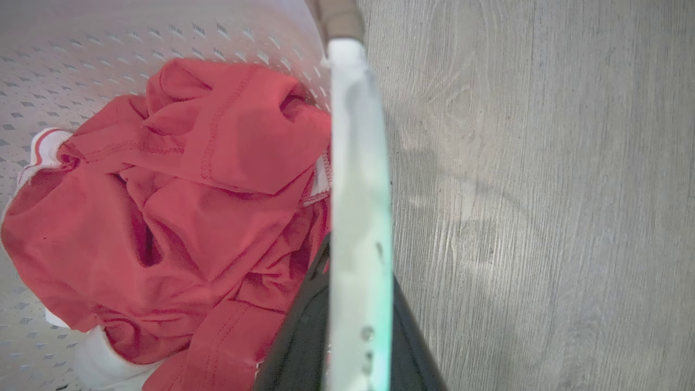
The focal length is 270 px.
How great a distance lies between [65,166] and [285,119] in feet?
0.537

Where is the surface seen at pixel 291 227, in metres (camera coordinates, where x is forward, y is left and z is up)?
(0.157, 0.031, -0.019)

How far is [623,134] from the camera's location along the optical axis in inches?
10.67

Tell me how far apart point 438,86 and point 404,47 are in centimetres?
6.0

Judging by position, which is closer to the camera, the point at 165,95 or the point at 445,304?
the point at 165,95

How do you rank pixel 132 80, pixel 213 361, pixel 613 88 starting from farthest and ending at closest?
pixel 613 88
pixel 132 80
pixel 213 361

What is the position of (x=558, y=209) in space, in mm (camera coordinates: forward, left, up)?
(280, -229, -17)

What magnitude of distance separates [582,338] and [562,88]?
272 mm

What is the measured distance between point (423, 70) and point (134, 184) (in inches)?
11.45

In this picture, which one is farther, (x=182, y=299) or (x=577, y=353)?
(x=577, y=353)

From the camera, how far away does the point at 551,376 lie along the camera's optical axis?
0.924 feet

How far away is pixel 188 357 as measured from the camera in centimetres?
13.7

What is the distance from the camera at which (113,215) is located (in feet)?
0.484

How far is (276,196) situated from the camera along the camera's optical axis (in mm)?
138

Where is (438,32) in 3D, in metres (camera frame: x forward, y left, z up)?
(0.300, -0.107, 0.183)

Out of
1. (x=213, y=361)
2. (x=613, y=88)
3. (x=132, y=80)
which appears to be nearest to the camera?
(x=213, y=361)

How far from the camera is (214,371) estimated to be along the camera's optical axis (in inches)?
5.26

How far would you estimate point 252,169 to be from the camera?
12.5 cm

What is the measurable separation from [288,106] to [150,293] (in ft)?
0.416

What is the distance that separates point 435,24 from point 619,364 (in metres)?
0.426

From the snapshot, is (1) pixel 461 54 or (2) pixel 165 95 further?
(1) pixel 461 54

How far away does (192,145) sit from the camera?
4.87 inches

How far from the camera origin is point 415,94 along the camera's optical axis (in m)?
0.304
